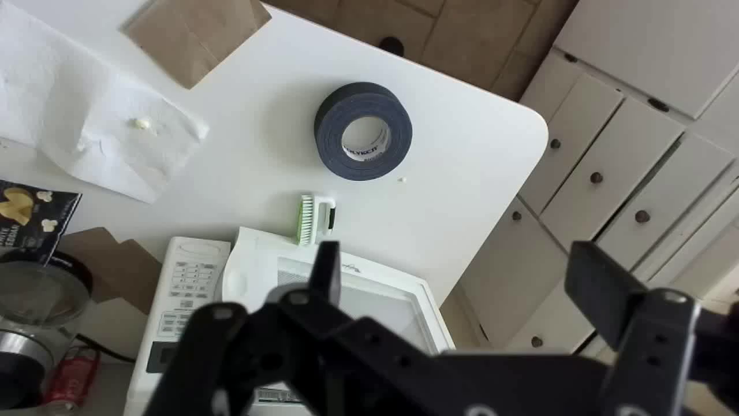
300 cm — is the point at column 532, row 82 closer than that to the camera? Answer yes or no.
Yes.
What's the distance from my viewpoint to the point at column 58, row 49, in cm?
~55.0 cm.
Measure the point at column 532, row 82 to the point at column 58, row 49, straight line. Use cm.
~156.4 cm.
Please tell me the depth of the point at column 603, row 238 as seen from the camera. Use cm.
~117.2 cm.
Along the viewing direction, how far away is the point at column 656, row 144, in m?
~1.105 m.
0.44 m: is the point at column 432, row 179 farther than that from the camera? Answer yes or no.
Yes.
